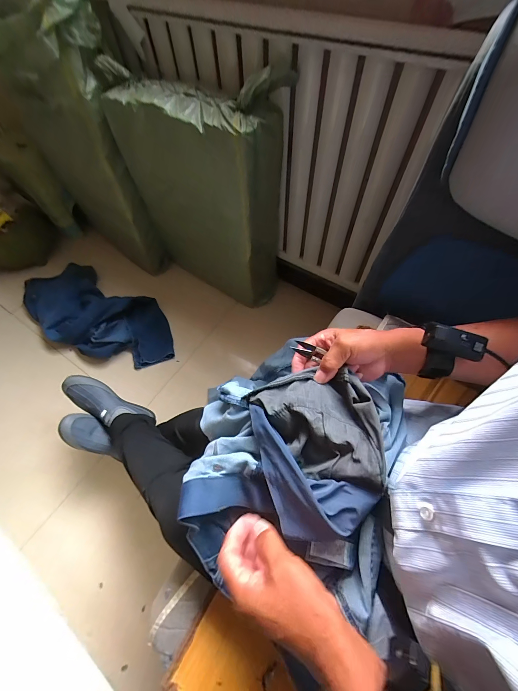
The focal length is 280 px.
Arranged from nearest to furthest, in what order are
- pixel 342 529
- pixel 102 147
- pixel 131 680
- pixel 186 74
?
pixel 342 529 < pixel 131 680 < pixel 186 74 < pixel 102 147

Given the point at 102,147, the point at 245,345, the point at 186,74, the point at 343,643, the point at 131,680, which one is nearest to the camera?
the point at 343,643

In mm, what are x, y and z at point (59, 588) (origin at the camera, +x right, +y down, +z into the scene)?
(-510, 621, 707)

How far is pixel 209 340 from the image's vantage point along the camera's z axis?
50.41 inches

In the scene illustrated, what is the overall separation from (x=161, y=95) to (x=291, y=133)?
13.81 inches

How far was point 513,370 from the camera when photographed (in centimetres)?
26.6

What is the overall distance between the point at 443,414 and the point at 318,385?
20.9 centimetres

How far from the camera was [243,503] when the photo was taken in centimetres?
38.9

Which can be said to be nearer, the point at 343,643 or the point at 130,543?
the point at 343,643

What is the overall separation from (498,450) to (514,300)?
1.314 feet

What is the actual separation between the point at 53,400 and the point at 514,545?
1330 millimetres

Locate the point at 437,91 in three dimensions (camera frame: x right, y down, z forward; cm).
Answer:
(31.5, -44.8, 48.7)

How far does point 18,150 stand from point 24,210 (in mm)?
252

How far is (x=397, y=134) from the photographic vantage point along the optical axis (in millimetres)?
585

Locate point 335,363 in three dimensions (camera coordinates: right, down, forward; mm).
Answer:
(108, 26, 389)

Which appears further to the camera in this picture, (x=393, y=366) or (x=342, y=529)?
(x=393, y=366)

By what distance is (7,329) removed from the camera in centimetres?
121.9

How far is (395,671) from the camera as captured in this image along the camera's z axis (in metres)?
0.21

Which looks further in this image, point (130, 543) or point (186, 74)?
point (130, 543)

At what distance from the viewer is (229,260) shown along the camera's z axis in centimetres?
103.1

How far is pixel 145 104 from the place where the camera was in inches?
27.73

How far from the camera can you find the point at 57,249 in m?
1.44

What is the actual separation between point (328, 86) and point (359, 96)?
95mm
